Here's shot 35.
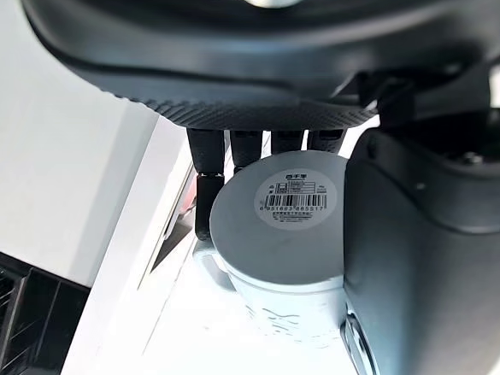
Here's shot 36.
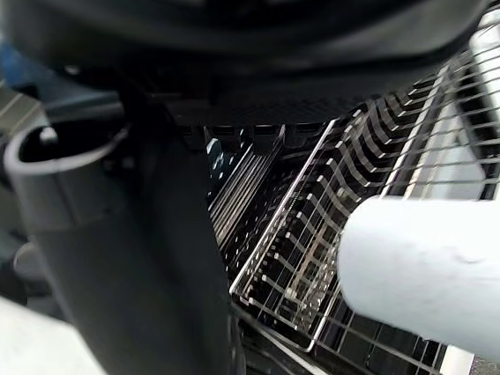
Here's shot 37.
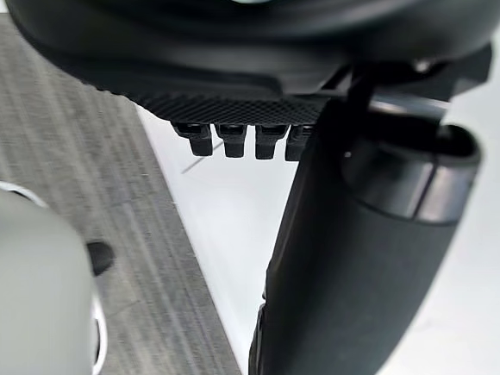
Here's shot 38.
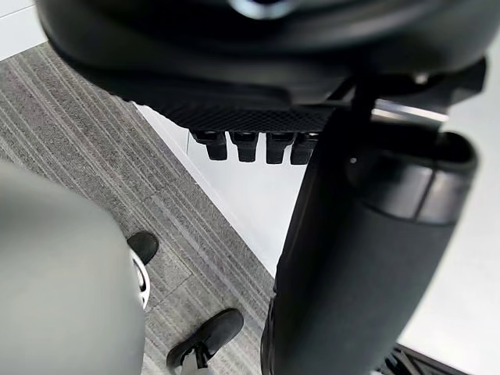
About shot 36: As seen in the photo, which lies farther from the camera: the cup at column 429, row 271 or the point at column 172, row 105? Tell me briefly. The farther one is the cup at column 429, row 271.
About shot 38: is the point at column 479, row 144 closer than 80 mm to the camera no
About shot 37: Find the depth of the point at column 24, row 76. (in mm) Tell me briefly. 525 mm.
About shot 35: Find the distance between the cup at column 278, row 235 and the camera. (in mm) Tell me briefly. Its depth is about 83 mm.
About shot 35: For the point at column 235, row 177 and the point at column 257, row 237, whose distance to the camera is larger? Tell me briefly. The point at column 235, row 177 is farther.
